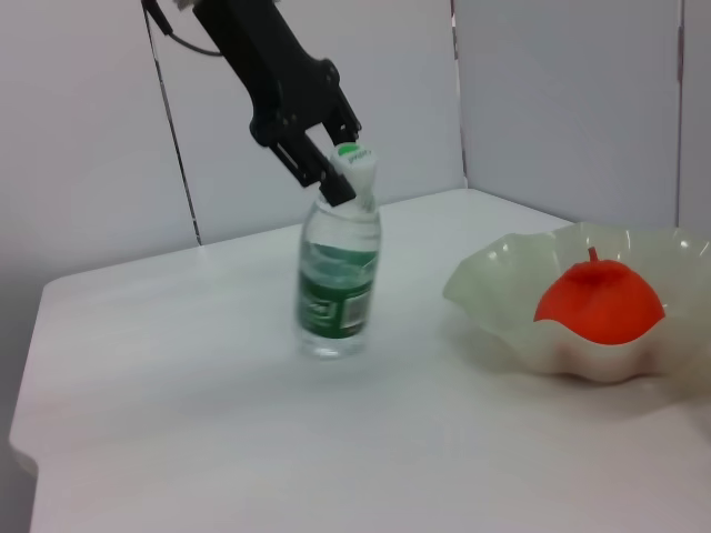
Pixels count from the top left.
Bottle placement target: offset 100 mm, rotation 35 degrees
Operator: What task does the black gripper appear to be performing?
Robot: The gripper appears to be grasping a bottle by its top in order to pick it up or set it down.
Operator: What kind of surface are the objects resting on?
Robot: The objects are resting on a plain white tabletop.
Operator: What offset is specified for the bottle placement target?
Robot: The specified offset for the bottle placement target is 100 mm.
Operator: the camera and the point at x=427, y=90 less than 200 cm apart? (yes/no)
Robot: Yes
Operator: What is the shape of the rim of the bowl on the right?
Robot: The rim of the bowl has a wavy, scalloped shape.
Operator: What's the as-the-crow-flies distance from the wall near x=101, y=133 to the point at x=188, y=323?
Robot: Approx. 31.8 cm
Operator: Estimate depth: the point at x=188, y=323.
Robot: Approx. 66.8 cm
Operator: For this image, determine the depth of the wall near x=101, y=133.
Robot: Approx. 84.0 cm
